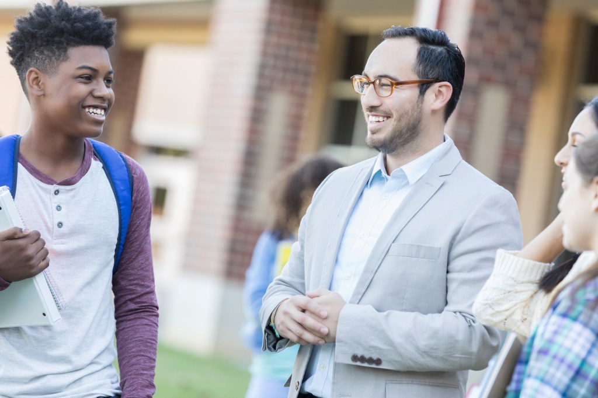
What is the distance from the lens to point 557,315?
4057mm

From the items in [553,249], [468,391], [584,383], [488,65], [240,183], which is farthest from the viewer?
[240,183]

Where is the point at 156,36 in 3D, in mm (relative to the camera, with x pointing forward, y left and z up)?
(27070, 2295, 2625)

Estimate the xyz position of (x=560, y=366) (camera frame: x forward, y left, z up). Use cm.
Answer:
(397, -62, -40)

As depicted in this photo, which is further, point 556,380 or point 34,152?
point 34,152

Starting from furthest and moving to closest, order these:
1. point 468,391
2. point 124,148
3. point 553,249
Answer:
point 124,148 > point 468,391 > point 553,249

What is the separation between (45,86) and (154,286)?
94 cm

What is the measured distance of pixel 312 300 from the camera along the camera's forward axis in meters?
5.63

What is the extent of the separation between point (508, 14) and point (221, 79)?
5423mm

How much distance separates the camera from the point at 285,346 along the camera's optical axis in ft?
20.8

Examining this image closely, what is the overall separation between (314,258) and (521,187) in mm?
11466

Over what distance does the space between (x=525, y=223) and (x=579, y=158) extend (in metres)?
13.0

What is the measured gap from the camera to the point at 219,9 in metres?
19.4

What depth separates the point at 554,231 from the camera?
5164 millimetres

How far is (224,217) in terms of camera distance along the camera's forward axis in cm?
1822

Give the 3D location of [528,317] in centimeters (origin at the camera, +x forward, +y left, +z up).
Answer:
(509, -70, -36)

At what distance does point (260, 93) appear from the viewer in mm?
18266

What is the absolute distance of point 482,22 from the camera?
13864 millimetres

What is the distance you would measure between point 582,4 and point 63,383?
11692 millimetres

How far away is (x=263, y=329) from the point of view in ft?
20.7

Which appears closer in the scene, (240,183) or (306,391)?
(306,391)

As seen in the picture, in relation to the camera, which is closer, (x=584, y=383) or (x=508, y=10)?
(x=584, y=383)

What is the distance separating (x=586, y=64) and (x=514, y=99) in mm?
3007
